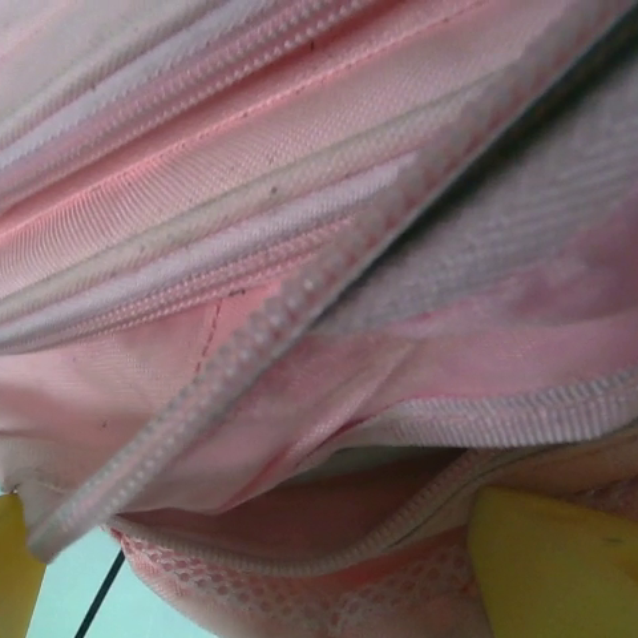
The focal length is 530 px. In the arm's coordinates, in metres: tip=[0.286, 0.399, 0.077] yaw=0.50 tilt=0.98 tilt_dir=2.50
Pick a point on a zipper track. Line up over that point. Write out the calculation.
Zipper track: at (263, 347)
Going straight down, the gripper lands at: (306, 520)
Gap right in the image ≈ 0.013 m (as if seen from straight overhead; perspective puts the point's pixel left of the landing spot)
Gap up in the image ≈ 0.024 m
Image right, in the arm's axes = (cos(yaw), sin(yaw)) = (cos(0.50), sin(0.50)) = (0.878, 0.479)
Image up, in the arm's axes = (-sin(yaw), cos(yaw)) = (-0.479, 0.878)
Move = gap right * image right + gap up * image up = 0.013 * (0.878, 0.479) + 0.024 * (-0.479, 0.878) = (0.000, 0.027) m
Goal = tip + move = (0.286, 0.399) + (0.000, 0.027) = (0.286, 0.426) m
Length of the move = sqrt(0.000^2 + 0.027^2) = 0.027 m
Lined up before the move (within 0.02 m)? 0.027 >= 0.02, so no
